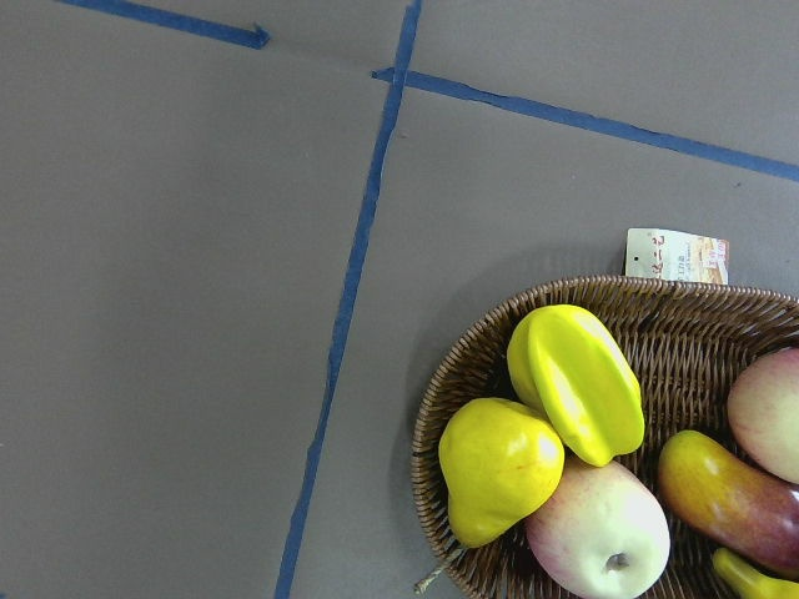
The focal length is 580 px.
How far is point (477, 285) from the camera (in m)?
0.391
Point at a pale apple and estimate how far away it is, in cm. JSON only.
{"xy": [764, 393], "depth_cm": 34.6}
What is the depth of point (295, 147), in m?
0.379
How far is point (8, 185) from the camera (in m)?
0.371
